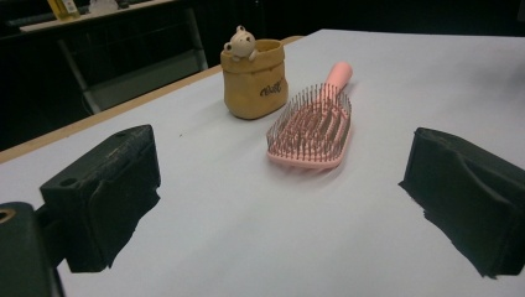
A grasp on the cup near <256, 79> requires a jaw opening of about 7.5 centimetres.
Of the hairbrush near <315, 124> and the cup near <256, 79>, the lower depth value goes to the hairbrush.
